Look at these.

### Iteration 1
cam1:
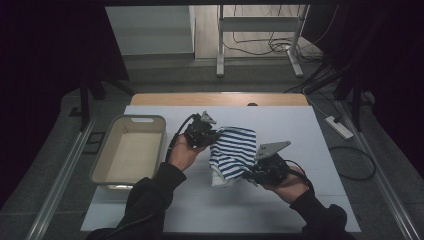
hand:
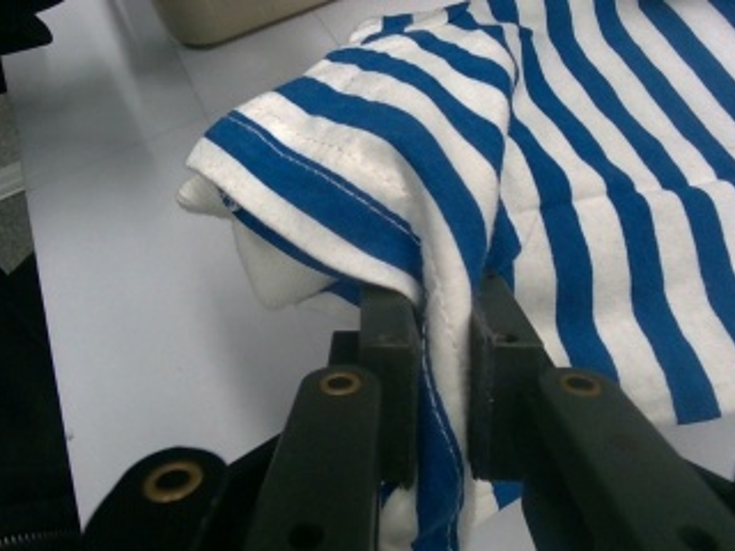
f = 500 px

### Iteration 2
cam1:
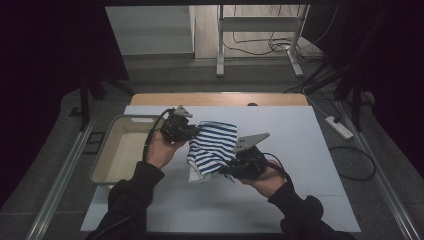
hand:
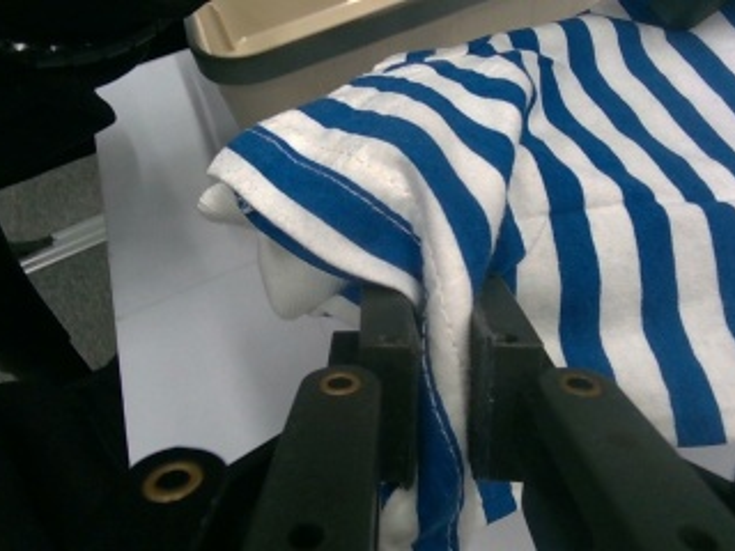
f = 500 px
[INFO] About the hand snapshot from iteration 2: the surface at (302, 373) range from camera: 24.9 cm
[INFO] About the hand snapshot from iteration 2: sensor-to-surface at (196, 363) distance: 26.2 cm
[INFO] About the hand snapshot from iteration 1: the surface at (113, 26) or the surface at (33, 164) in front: the surface at (33, 164)
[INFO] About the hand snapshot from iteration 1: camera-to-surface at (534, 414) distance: 6.7 cm
